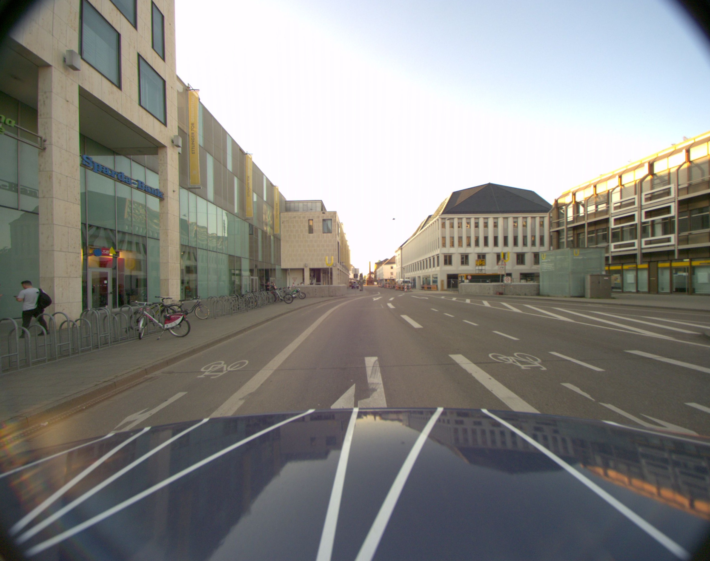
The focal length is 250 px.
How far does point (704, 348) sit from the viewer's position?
16.9 feet

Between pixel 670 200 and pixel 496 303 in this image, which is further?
pixel 670 200

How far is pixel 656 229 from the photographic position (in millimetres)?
23022

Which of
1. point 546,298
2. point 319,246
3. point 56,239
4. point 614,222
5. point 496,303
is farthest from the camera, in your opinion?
point 319,246

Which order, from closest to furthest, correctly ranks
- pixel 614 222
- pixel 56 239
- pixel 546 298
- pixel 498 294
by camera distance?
pixel 56 239 < pixel 546 298 < pixel 498 294 < pixel 614 222

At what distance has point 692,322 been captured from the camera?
29.1 ft

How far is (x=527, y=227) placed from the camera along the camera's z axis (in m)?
43.3

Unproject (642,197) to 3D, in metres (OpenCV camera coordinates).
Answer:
(26.27, -7.88, 22.90)

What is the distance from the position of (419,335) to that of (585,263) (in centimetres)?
2141

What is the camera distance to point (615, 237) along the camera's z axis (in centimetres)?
3090

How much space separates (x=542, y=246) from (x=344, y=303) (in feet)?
137

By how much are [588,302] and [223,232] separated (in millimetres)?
30443

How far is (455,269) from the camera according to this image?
43387 mm

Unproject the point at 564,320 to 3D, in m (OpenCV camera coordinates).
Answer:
(7.53, 1.35, 9.01)

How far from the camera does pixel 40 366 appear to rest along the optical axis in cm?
485

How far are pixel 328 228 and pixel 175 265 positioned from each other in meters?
31.3

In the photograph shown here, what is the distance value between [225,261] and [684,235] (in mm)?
41326

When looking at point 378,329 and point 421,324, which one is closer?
point 378,329

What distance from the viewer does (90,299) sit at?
41.9ft

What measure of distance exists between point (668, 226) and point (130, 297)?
47340 mm

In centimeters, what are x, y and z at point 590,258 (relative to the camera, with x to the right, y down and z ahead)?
(1913, -197, 2033)

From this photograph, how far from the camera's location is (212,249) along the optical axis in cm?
2326

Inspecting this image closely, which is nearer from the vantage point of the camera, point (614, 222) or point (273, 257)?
point (614, 222)
